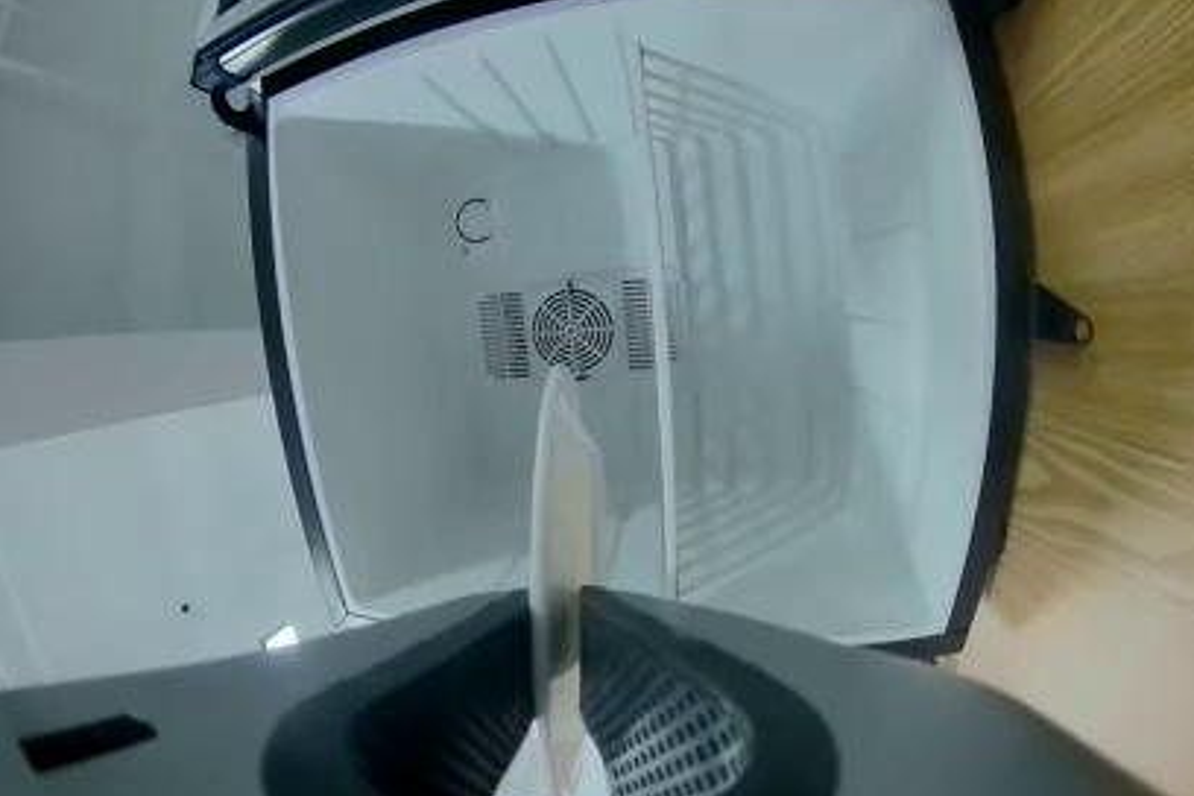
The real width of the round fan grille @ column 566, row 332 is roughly 8 centimetres.
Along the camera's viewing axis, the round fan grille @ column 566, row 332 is 42 centimetres out.
